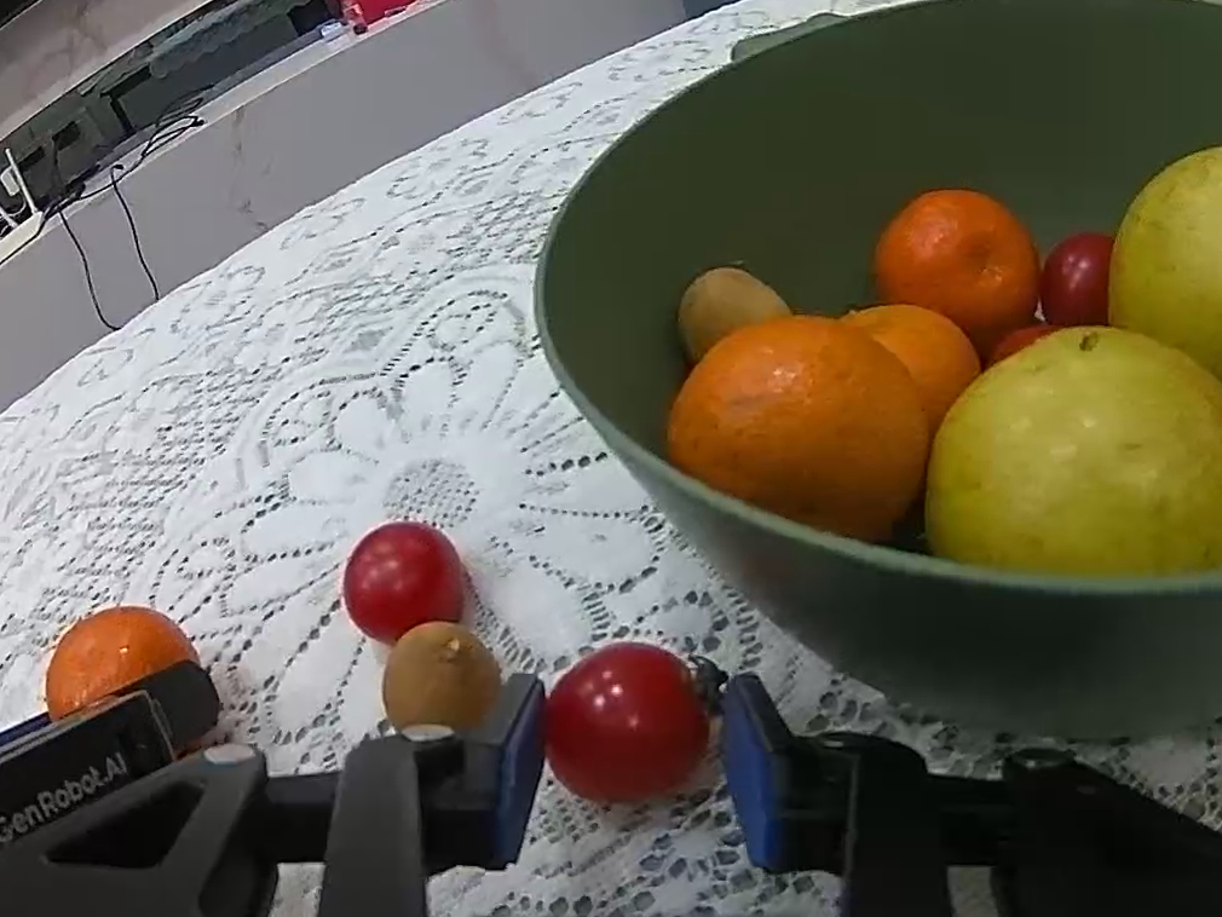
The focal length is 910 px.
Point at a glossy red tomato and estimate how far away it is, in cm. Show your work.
Position in the image: (626, 728)
Endpoints: (594, 653), (651, 798)
Apparent size = √((651 - 594)² + (798 - 653)²) = 156 px
Real size ≈ 2.6 cm
Depth = focal length · real size / apparent size = 910 · 2.6 / 156 = 15.2 cm
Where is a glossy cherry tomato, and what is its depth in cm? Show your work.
Position in the image: (404, 576)
Endpoints: (344, 598), (460, 559)
Apparent size = √((460 - 344)² + (598 - 559)²) = 122 px
Real size ≈ 3.0 cm
Depth = focal length · real size / apparent size = 910 · 3.0 / 122 = 22.4 cm
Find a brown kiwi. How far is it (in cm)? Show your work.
Position in the image: (726, 298)
Endpoints: (679, 328), (763, 284)
Apparent size = √((763 - 679)² + (328 - 284)²) = 95 px
Real size ≈ 2.1 cm
Depth = focal length · real size / apparent size = 910 · 2.1 / 95 = 20.1 cm
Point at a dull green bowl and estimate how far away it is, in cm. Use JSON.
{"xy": [1049, 101], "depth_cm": 21.2}
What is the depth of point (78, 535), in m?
0.327
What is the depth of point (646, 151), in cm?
20.0
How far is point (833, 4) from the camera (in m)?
0.476
